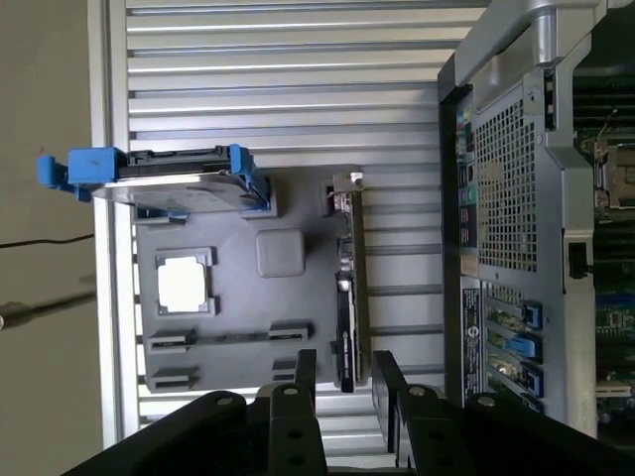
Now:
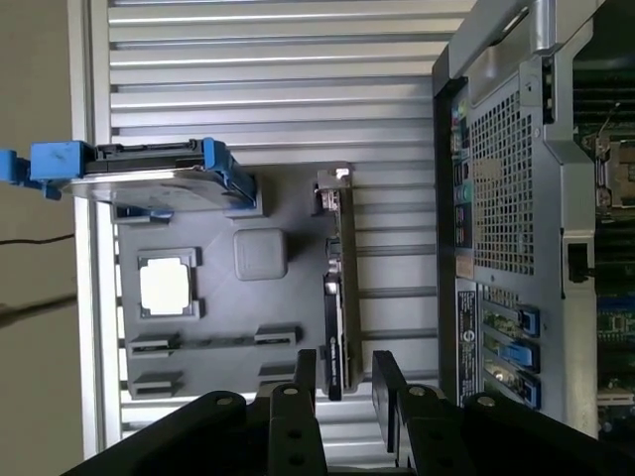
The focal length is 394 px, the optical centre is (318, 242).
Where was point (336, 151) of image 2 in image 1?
[347, 154]
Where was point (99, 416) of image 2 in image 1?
[118, 409]
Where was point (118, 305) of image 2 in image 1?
[136, 303]
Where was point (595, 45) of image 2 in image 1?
[594, 55]
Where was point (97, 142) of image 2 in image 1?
[116, 146]
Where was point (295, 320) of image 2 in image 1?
[307, 317]
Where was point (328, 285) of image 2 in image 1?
[341, 282]
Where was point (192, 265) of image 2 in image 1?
[208, 264]
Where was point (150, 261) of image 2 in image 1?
[167, 260]
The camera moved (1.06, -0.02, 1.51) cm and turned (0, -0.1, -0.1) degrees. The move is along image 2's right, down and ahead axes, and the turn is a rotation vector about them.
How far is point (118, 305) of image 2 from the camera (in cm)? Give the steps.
Same point in image 1: (136, 303)
Lens distortion: small
Corrected for the turn = (136, 303) rotated by (0, 0.1, 0.1) degrees = (137, 303)
Parallax in x = 137 - 118 = 19 px
Pixels from centre = 137 - 318 = -181 px
Depth = (focal length * move right - pixels from centre * move ahead) / parallax = (394 * 1.06 - (-181) * 1.51) / 19 = (417.64 - (-273.31)) / 19 = 690.95 / 19 = 36.4 cm
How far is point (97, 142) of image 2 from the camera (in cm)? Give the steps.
Same point in image 1: (116, 146)
Lens distortion: small
Corrected for the turn = (116, 146) rotated by (0, 0.1, 0.1) degrees = (117, 146)
Parallax in x = 117 - 97 = 20 px
Pixels from centre = 117 - 318 = -201 px
Depth = (focal length * move right - pixels from centre * move ahead) / parallax = (394 * 1.06 - (-201) * 1.51) / 20 = (417.64 - (-303.51)) / 20 = 721.15 / 20 = 36.1 cm
